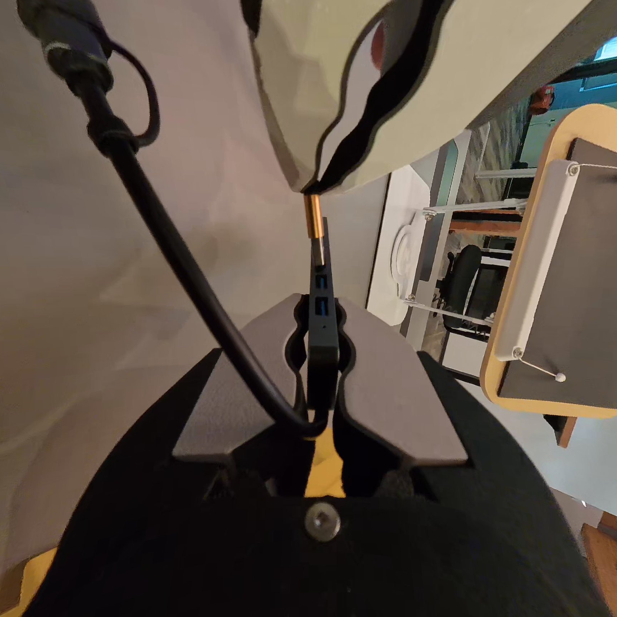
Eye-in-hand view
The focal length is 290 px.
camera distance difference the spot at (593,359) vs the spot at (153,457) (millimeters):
278
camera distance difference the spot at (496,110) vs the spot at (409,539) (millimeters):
37
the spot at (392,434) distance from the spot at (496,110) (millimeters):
92
